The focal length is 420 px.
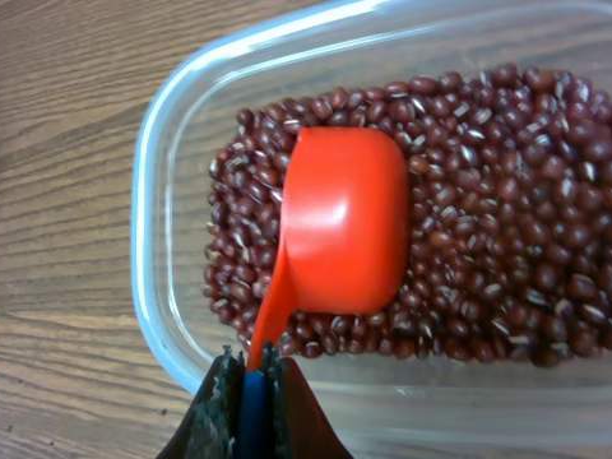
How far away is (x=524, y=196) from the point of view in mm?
140

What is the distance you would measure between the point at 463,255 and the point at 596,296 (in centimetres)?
3.8

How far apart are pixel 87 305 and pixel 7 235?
0.264 ft

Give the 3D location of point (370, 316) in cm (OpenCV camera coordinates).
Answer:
(2.3, 3.1, 15.1)

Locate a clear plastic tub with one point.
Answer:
(147, 255)

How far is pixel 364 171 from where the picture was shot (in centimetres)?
13.2

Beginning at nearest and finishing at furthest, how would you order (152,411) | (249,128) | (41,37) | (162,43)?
(249,128)
(152,411)
(162,43)
(41,37)

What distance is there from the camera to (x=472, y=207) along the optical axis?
0.478 ft

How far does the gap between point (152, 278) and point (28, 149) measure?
13.0 centimetres

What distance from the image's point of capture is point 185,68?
21.1 cm

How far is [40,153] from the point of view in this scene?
0.244m

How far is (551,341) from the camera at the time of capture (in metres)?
0.134

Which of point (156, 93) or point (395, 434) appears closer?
point (395, 434)

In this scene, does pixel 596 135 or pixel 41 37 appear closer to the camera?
pixel 596 135

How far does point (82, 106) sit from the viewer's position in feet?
0.785

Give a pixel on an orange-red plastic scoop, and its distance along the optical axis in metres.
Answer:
(342,218), 0.128 metres

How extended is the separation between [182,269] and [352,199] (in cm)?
11.3

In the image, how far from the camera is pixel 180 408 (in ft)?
0.646

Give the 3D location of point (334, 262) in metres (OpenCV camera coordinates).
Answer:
(0.009, 0.010, 0.130)
